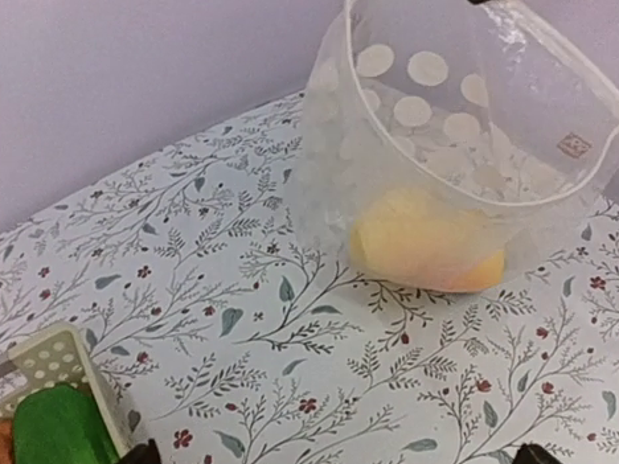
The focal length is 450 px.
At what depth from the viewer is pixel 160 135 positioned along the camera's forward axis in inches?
26.01

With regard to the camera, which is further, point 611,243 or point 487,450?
point 611,243

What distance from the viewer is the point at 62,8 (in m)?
0.47

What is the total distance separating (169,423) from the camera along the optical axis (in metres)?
0.34

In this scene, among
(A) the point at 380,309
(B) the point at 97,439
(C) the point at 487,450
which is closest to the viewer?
(B) the point at 97,439

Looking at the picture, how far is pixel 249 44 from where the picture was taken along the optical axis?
675 mm

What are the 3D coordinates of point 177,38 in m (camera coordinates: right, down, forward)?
(-0.193, -0.279, 0.597)

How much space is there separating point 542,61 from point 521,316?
9.40 inches

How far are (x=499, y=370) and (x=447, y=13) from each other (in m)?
0.28

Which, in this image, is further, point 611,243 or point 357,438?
point 611,243

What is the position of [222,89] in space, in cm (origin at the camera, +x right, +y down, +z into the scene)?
(-14.0, -22.8, 69.1)

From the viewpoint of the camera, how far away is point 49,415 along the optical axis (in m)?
0.26

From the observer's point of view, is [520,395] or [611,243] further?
[611,243]

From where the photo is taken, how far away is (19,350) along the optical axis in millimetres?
296

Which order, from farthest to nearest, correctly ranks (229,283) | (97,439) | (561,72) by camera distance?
(229,283)
(97,439)
(561,72)

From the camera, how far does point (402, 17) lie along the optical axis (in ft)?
0.81

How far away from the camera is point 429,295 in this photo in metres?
0.41

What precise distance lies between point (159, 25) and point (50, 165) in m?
0.25

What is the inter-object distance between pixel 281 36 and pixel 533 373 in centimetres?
62.5

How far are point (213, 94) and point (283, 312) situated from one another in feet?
1.39

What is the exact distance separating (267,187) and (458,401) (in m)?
0.34

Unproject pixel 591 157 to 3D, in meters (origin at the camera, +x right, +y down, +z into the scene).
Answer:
(0.168, -0.046, 0.230)

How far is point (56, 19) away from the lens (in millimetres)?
473
